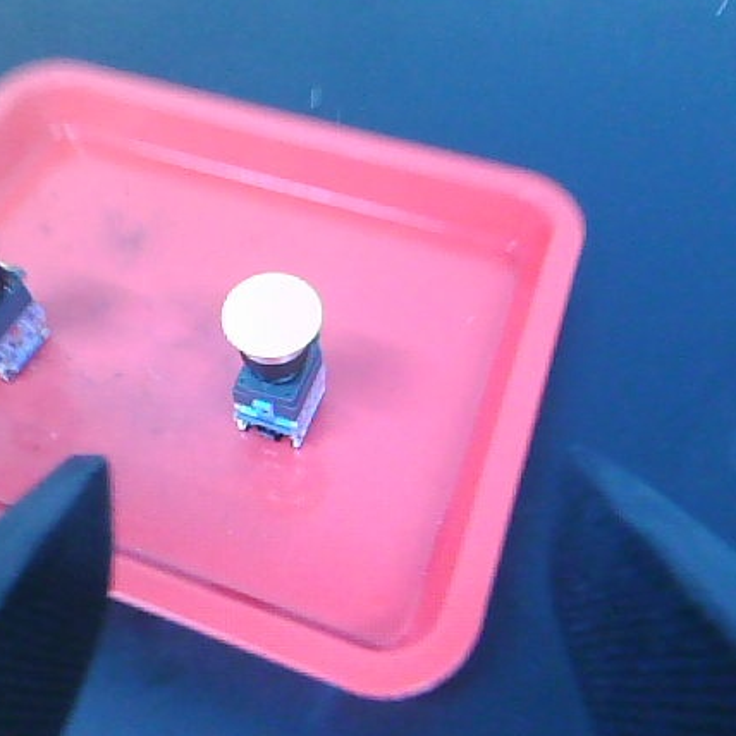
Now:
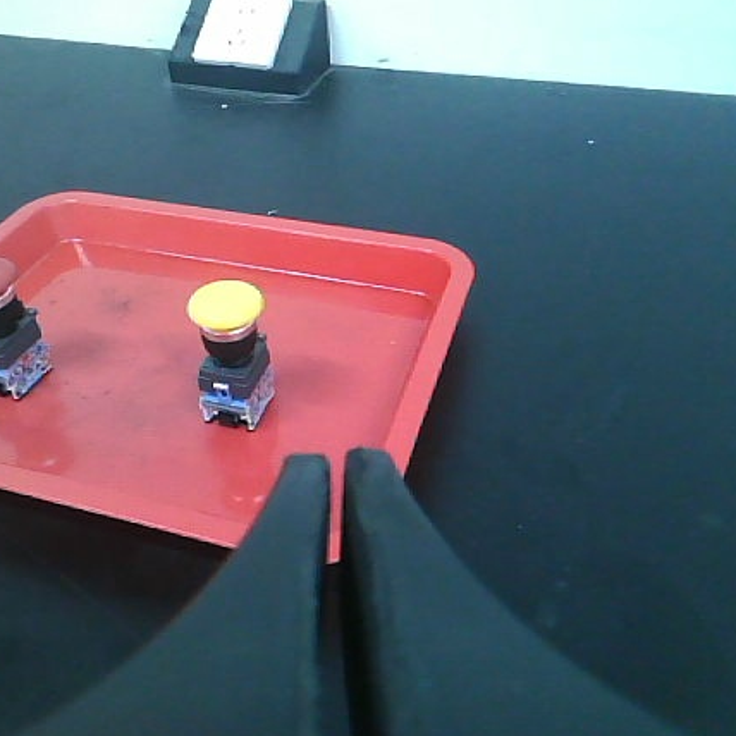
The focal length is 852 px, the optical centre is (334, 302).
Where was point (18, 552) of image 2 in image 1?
hidden
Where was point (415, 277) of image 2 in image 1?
[502, 226]
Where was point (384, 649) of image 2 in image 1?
on the gripper
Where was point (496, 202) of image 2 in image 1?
[600, 97]
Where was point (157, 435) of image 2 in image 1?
[181, 447]
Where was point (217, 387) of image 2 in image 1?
[257, 405]
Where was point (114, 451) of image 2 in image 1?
[128, 468]
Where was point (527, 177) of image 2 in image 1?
[640, 59]
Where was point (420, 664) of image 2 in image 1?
on the gripper
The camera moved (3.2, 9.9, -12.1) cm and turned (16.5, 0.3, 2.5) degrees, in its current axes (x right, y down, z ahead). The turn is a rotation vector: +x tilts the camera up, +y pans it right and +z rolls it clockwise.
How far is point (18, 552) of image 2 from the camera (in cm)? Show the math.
Match in image 1: hidden, so can't triangulate
Estimated depth ≈ 40.9 cm
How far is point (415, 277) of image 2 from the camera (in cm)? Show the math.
Match in image 1: (502, 226)
Lens distortion: small
Corrected for the turn = (502, 226) rotated by (-16.5, -0.3, -2.5) degrees = (502, 466)
Parallax in y = 466 - 277 = 189 px
Pixels from centre = 466 - 302 = 164 px
Depth = (focal length * move down - pixels from centre * move ahead) / parallax = (852 * 9.9 - 164 * (-12.1)) / 189 = (8434.8 - (-1984.4)) / 189 = 10419.2 / 189 = 55.1 cm
